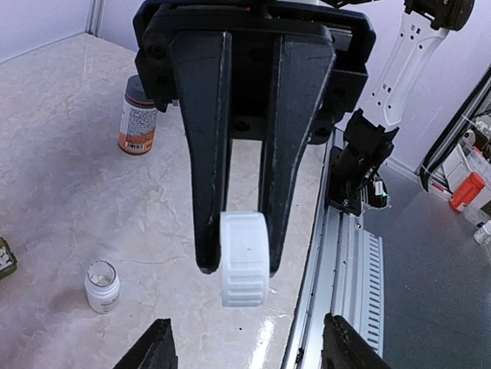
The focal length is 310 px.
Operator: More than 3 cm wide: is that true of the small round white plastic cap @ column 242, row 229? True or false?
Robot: False.
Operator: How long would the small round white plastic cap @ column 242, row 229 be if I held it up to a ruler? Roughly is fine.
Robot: 3 cm.
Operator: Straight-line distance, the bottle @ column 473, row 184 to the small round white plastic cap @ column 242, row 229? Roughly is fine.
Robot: 80 cm.
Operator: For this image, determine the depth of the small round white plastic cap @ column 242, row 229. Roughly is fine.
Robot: 8 cm.
